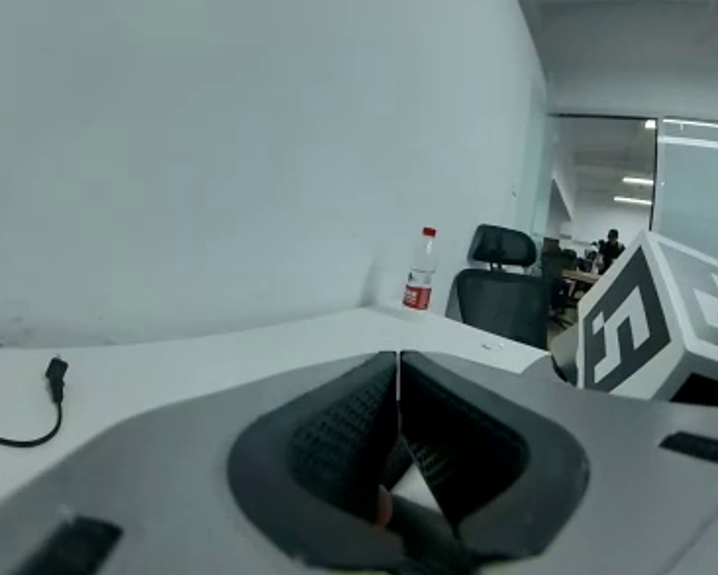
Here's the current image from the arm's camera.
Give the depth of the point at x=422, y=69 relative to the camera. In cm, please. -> 63.9
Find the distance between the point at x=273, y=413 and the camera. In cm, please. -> 7.6
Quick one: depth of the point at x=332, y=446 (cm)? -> 8.3
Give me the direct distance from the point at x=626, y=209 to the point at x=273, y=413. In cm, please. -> 400.8
